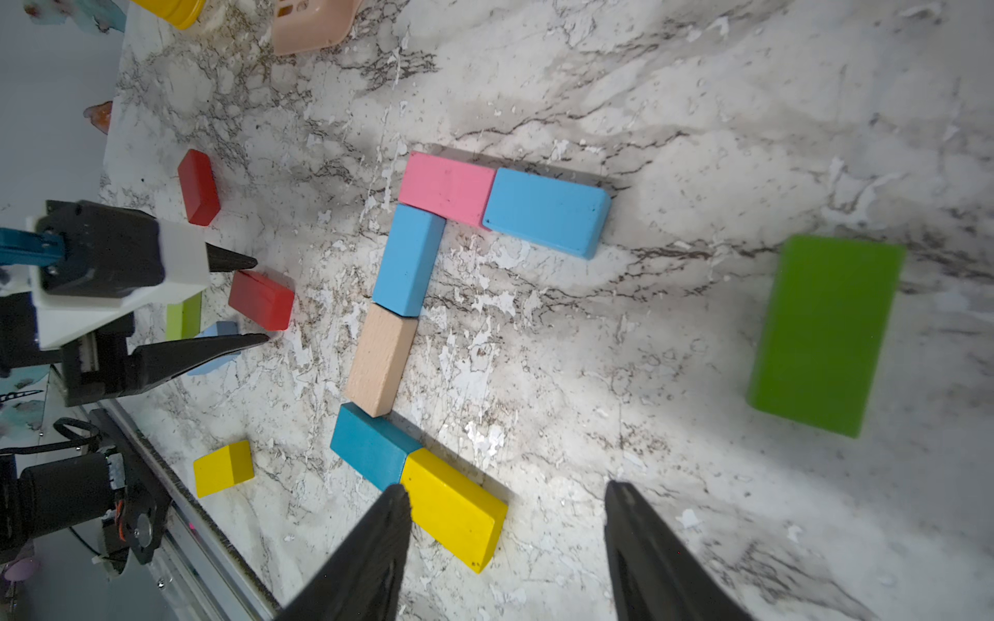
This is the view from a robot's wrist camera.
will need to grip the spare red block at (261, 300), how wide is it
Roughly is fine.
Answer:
4 centimetres, roughly.
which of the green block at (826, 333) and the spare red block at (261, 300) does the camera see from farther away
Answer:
The spare red block is the farther one.
